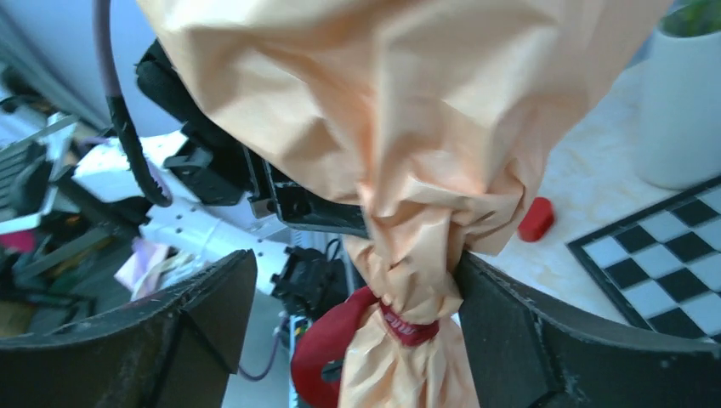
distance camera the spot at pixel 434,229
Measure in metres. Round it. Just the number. 0.11
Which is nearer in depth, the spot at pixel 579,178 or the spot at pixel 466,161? spot at pixel 466,161
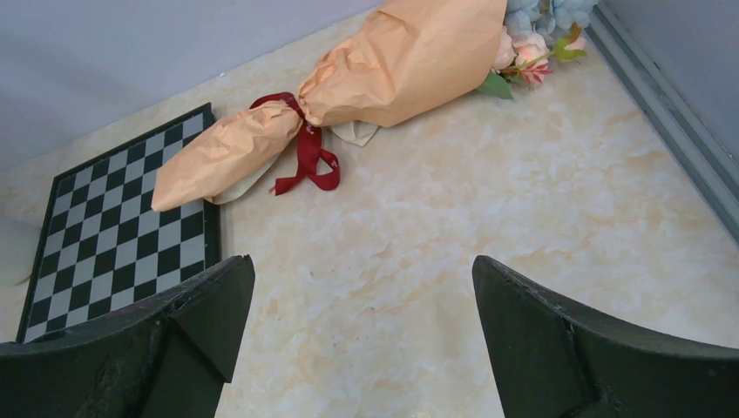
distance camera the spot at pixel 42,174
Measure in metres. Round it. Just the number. 0.69
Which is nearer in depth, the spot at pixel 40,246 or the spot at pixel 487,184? spot at pixel 487,184
